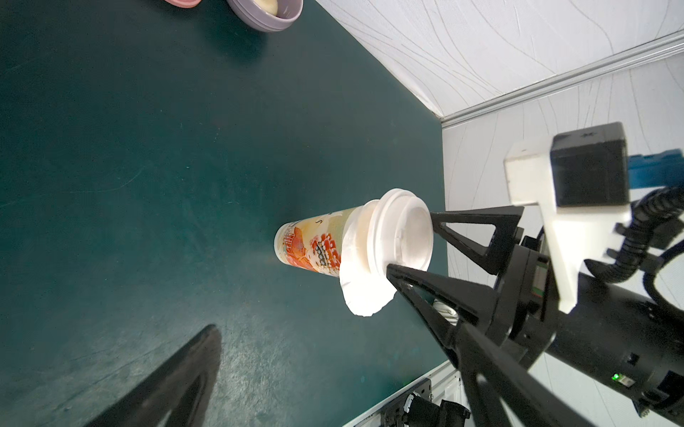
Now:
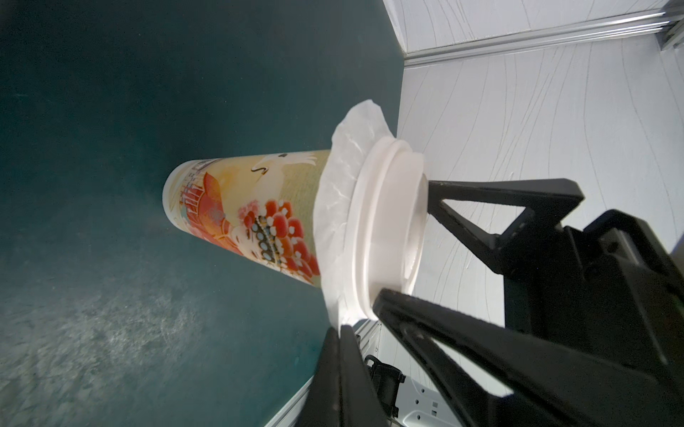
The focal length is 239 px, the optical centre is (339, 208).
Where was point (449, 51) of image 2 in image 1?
[481, 107]
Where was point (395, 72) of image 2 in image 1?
[433, 135]
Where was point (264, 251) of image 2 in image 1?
[321, 259]
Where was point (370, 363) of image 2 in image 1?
[438, 403]
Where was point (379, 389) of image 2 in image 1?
[447, 424]
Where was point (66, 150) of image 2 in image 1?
[241, 223]
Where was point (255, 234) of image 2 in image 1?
[317, 251]
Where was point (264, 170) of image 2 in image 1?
[321, 221]
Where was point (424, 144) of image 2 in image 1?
[472, 189]
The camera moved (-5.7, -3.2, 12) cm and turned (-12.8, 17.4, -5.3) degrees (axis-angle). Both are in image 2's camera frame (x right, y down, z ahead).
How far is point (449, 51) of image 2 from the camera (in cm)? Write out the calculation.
Match in image 1: (481, 107)
Lens distortion: small, but non-square pixels can throw off triangulation
Depth by eye ≈ 67.4 cm
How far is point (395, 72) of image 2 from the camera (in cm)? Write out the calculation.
Match in image 1: (433, 135)
Lens distortion: small, but non-square pixels can throw off triangulation
Depth by eye ≈ 63.5 cm
